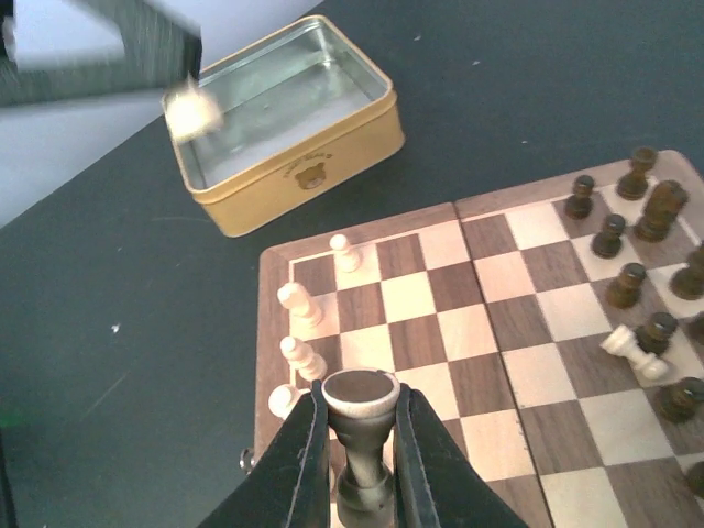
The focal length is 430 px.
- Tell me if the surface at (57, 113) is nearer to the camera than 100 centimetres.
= yes
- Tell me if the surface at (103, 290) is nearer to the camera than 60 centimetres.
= yes
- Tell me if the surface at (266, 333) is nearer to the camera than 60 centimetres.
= yes
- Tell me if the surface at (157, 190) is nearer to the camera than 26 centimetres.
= no
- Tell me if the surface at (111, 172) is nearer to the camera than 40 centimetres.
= no
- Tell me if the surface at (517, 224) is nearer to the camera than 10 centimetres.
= no
